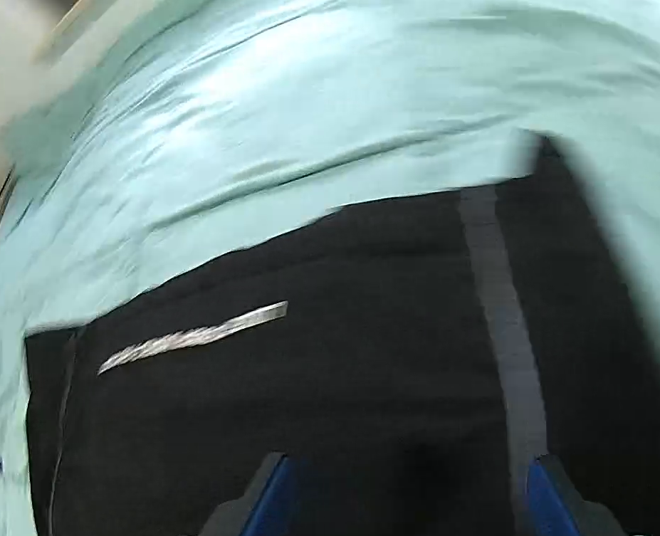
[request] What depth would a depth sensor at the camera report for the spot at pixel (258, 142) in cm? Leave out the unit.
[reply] 49.6
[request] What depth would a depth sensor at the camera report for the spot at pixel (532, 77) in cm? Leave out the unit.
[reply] 33.8
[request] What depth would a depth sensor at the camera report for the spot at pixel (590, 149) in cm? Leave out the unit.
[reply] 27.9
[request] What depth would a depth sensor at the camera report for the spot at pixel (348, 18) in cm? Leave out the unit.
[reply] 53.8
